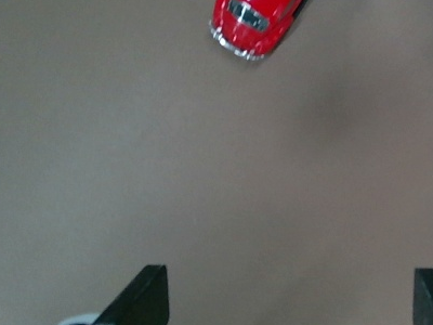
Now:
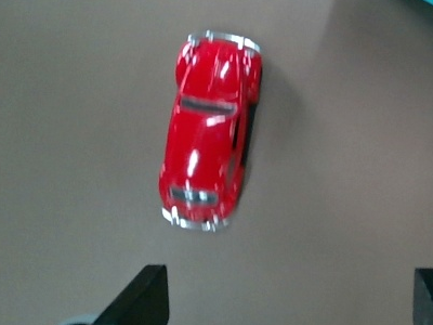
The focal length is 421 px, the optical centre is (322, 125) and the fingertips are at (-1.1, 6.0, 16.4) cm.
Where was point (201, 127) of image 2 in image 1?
out of view
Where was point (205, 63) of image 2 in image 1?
out of view
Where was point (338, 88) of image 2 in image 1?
out of view
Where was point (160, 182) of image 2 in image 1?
out of view
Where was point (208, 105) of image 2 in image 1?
out of view
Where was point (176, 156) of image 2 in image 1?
out of view
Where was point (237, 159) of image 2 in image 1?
[293, 8]
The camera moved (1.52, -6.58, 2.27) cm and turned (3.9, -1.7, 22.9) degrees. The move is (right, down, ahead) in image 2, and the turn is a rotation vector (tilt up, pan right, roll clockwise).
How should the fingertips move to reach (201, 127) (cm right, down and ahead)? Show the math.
Same point in image 1: out of view, so can't triangulate
Depth by eye ≈ 22.4 cm
Right of the camera = (x − centre x) × depth / focal length = (201 − 322) × 22.4 / 421 = -6.4 cm
Down from the camera = (y − centre y) × depth / focal length = (127 − 125) × 22.4 / 421 = 0.1 cm
From the fingertips = (right, down, depth) − fingertips = (-6.4, 0.1, 22.4) − (-1.1, 6.0, 16.4) = (-5.3, -5.9, 6.0) cm
Between the fingers? no
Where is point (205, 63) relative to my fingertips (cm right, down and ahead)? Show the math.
Same point in image 1: out of view, so can't triangulate
Depth by eye ≈ 23.0 cm
Right of the camera = (x − centre x) × depth / focal length = (205 − 322) × 23.0 / 421 = -6.4 cm
Down from the camera = (y − centre y) × depth / focal length = (63 − 125) × 23.0 / 421 = -3.4 cm
From the fingertips = (right, down, depth) − fingertips = (-6.4, -3.4, 23.0) − (-1.1, 6.0, 16.4) = (-5.3, -9.4, 6.6) cm
Between the fingers? no
